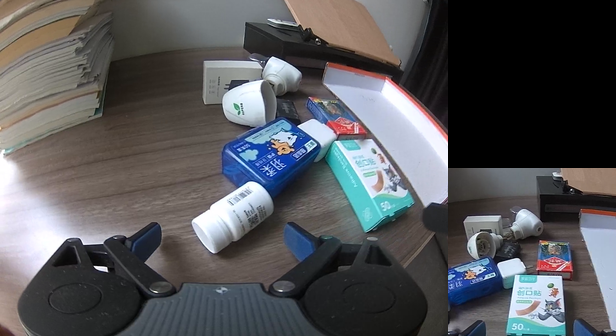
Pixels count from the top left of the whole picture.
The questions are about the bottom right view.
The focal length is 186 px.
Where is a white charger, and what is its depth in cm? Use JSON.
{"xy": [511, 269], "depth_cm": 28.5}
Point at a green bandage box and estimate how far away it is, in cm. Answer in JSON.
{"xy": [537, 308], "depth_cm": 22.9}
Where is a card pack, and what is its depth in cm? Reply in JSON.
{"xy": [554, 259], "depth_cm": 31.3}
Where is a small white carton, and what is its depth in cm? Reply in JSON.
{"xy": [481, 225], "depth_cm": 35.0}
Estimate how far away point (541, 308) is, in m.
0.23
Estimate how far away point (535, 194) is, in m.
0.59
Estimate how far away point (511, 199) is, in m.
0.57
